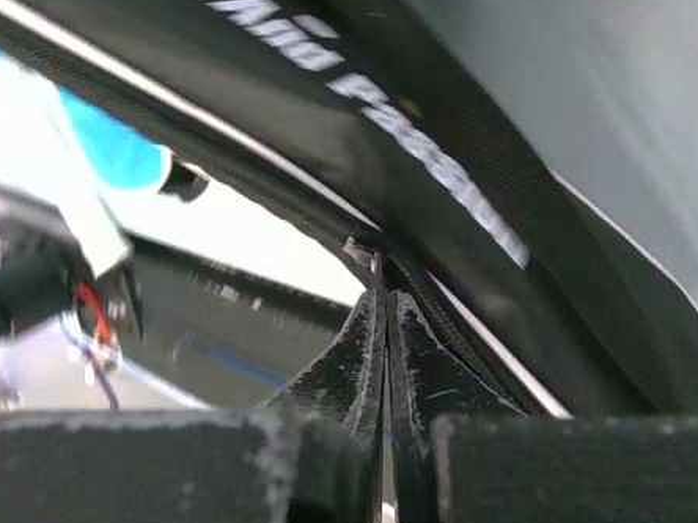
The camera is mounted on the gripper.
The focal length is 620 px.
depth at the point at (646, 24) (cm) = 18.6
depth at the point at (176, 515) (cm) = 3.2
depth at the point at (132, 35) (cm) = 13.7
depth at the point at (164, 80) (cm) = 13.9
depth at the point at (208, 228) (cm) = 39.1
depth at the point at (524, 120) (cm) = 22.7
